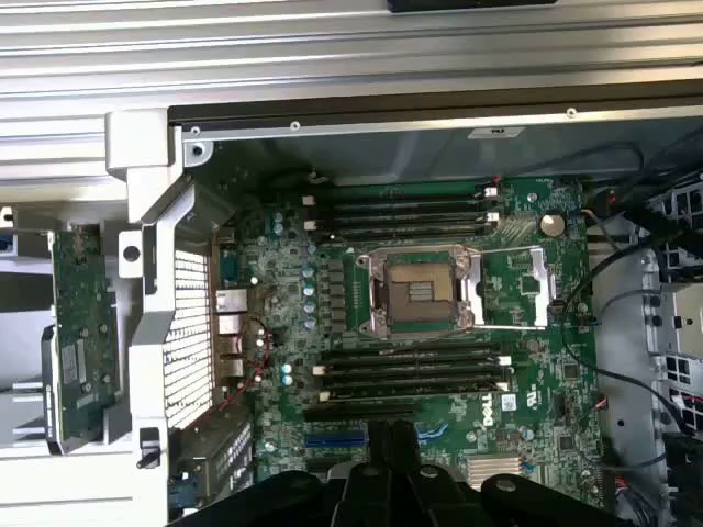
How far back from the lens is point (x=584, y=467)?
It's roughly 34.9 centimeters from the lens.
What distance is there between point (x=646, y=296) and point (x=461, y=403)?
Roughly 18.6 centimeters in a straight line.
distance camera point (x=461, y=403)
It's about 35.3 centimeters away.
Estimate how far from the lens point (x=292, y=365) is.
It's 35.6 centimeters away.
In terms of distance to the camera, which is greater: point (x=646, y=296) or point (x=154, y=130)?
Point (x=646, y=296), by depth.
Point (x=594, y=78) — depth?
About 38.7 centimeters.
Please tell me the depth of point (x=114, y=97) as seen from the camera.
The camera is 39.0 centimeters from point (x=114, y=97).
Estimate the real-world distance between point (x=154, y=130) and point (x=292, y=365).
I'd say 21.2 centimeters.
